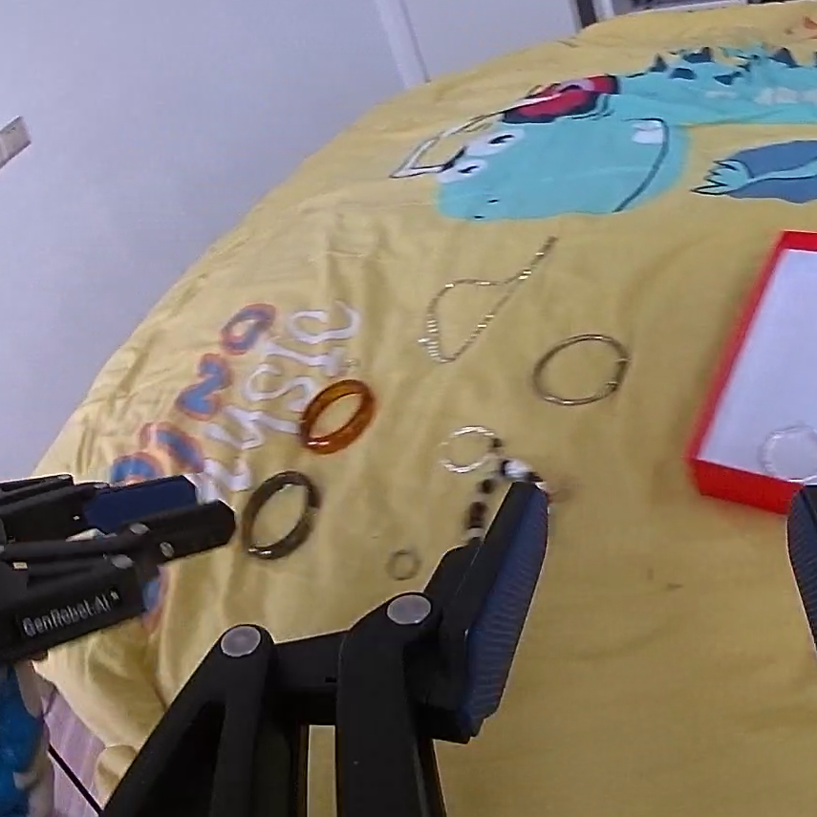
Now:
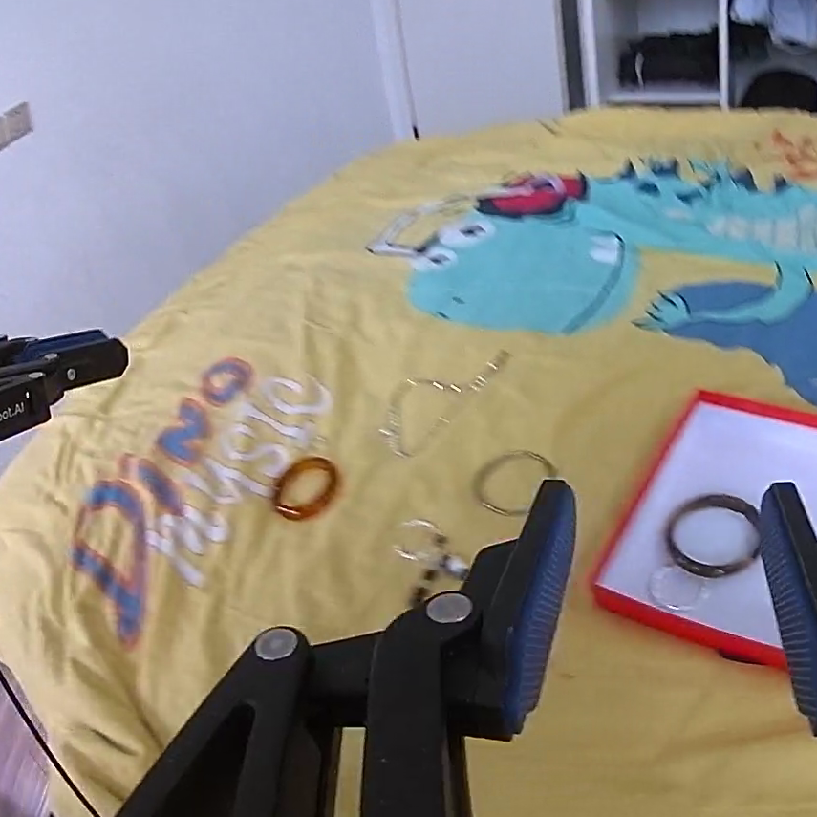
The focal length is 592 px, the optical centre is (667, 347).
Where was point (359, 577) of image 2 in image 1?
[402, 503]
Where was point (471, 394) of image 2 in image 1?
[518, 284]
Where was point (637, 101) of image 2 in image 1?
[655, 12]
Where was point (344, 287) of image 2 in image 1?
[368, 214]
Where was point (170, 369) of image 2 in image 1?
[191, 331]
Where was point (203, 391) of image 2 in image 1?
[223, 343]
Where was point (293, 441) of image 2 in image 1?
[321, 370]
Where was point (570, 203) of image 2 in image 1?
[603, 97]
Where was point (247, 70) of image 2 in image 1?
[245, 49]
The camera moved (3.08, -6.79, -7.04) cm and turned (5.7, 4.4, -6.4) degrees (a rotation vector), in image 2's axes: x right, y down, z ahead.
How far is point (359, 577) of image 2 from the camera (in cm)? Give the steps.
Same point in image 1: (402, 503)
Lens distortion: too large to triangulate
Depth by eye ~ 39.6 cm
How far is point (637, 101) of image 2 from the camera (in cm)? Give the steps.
Same point in image 1: (655, 12)
Lens distortion: too large to triangulate
Depth by eye ~ 168.4 cm
